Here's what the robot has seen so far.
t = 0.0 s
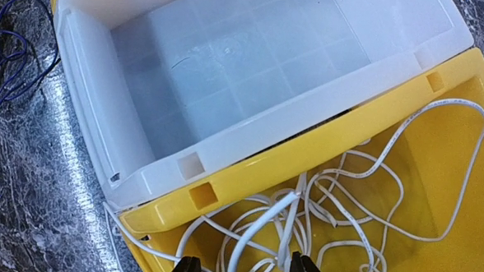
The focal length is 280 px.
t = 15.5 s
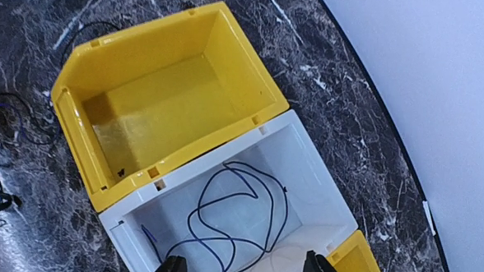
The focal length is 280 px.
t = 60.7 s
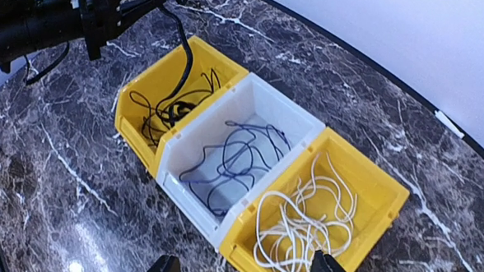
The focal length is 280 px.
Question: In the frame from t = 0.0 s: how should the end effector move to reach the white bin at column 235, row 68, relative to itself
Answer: 0.6 cm to the left, 4.7 cm up, 10.0 cm forward

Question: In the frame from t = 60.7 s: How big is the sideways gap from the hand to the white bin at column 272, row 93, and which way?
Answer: 3.3 cm to the right

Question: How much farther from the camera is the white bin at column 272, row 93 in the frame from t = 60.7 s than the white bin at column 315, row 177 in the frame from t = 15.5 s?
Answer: 10.4 cm

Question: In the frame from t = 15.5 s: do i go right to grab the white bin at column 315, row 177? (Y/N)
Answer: Y

